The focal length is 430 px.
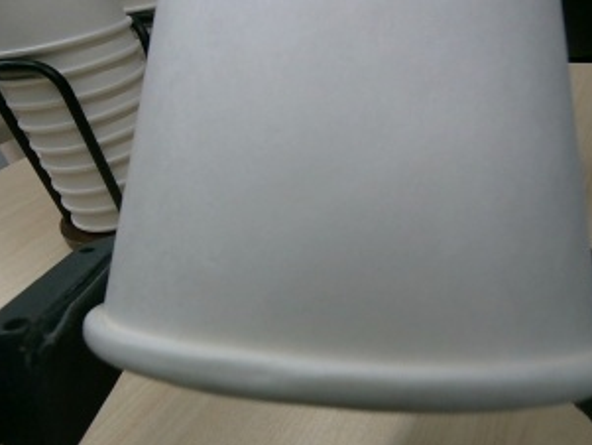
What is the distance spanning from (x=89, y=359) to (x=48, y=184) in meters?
0.261

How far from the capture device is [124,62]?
25.1 cm

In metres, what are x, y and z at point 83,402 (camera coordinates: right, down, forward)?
(-0.037, 0.031, 0.073)

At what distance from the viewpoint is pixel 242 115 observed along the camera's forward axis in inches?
2.16

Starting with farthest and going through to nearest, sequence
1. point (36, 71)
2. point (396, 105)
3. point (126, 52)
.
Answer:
point (126, 52), point (36, 71), point (396, 105)

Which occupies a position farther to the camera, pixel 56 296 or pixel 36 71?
pixel 36 71

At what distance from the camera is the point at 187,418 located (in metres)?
0.183

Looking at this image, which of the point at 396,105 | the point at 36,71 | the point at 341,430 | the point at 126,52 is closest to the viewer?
the point at 396,105

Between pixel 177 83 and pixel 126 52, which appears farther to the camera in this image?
pixel 126 52

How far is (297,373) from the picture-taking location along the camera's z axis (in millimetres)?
50

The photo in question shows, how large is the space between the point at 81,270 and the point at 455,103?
0.225 feet

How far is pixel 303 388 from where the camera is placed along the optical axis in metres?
0.050

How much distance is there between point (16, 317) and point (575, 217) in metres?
0.084

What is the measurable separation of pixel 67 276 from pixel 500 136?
74 mm

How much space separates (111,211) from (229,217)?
25.1cm

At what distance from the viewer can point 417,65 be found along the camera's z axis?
0.053 m

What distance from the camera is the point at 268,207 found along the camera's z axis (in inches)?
2.10

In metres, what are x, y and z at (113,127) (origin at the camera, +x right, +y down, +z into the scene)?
(-0.110, -0.057, 0.254)

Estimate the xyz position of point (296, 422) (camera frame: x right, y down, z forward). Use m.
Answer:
(0.000, 0.082, 0.175)

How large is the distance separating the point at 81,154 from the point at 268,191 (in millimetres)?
241

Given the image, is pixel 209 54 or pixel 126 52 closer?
pixel 209 54

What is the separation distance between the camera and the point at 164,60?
0.063 meters

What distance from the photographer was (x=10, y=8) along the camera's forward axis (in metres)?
0.216
